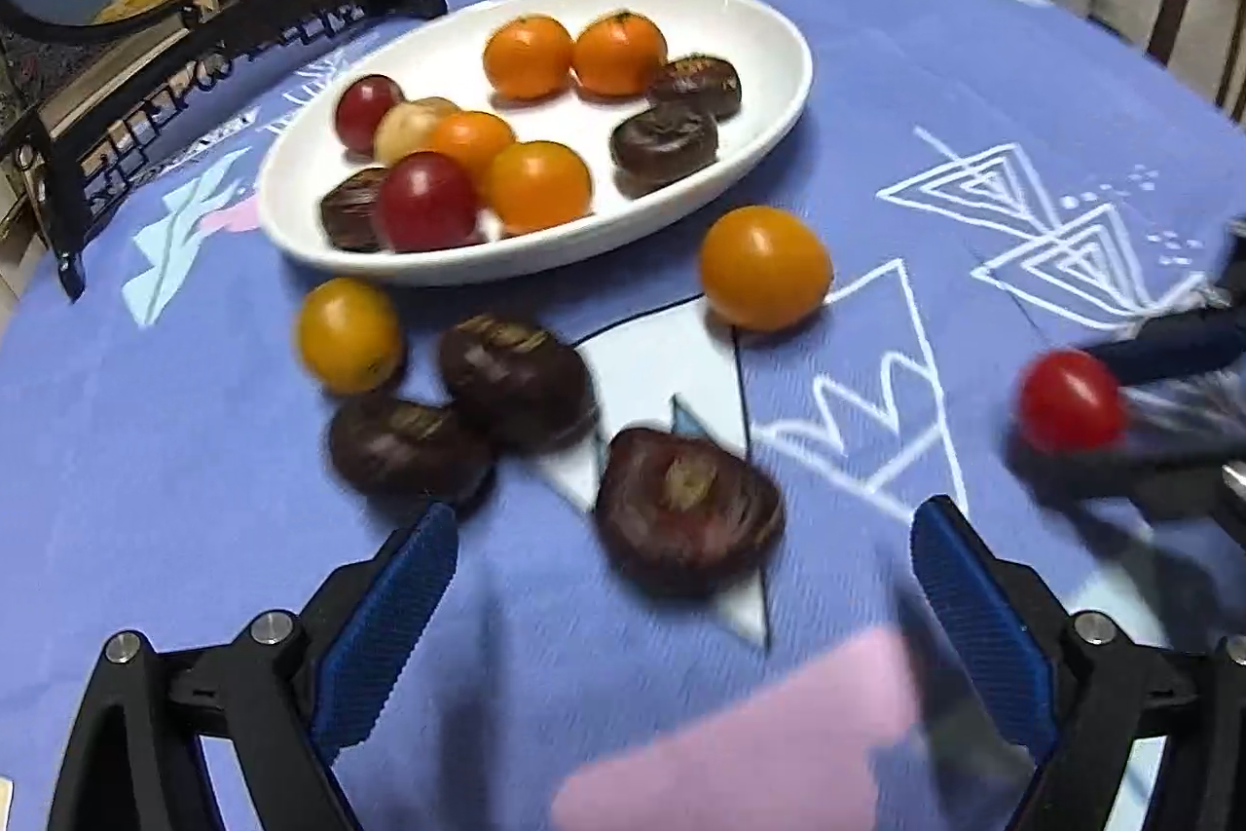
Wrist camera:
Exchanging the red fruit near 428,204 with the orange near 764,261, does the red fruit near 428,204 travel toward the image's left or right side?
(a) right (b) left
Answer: a
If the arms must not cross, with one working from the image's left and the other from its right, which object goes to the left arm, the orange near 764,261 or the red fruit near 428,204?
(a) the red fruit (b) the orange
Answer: a
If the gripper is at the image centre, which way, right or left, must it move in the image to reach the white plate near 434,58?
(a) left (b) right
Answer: a
